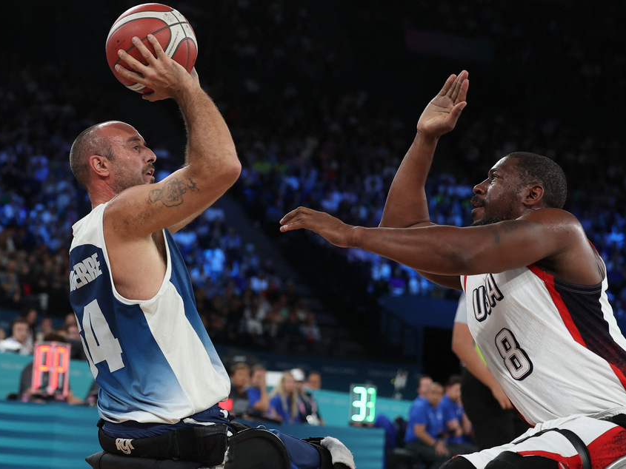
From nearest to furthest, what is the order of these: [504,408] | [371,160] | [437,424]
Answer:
[504,408], [437,424], [371,160]

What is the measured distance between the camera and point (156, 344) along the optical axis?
124 inches

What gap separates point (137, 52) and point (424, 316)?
555 inches

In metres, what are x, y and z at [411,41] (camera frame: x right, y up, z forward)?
(3.51, 6.87, 26.30)

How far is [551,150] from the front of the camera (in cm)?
2448

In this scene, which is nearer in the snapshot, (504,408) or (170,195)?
(170,195)

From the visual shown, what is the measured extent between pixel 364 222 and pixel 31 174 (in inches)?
314

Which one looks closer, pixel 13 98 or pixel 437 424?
pixel 437 424

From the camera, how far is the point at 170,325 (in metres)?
3.16

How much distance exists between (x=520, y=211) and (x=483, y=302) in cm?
47

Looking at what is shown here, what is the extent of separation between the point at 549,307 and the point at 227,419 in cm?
153

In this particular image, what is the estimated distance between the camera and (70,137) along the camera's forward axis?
18.8 metres

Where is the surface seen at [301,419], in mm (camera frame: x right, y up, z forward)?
(-157, -2449, 9806)

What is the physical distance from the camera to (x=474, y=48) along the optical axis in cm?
2672

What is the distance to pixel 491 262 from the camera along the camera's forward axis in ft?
10.2

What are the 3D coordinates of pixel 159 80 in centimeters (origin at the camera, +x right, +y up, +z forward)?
(-66, 66, 318)

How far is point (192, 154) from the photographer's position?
3059mm

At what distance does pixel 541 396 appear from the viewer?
3.31 meters

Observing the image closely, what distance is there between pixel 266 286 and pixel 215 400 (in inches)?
525

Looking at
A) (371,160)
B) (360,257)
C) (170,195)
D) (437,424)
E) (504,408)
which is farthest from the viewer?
(371,160)

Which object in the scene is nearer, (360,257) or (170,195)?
(170,195)

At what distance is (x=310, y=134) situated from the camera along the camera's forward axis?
2278 cm

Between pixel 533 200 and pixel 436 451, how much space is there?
7.38 metres
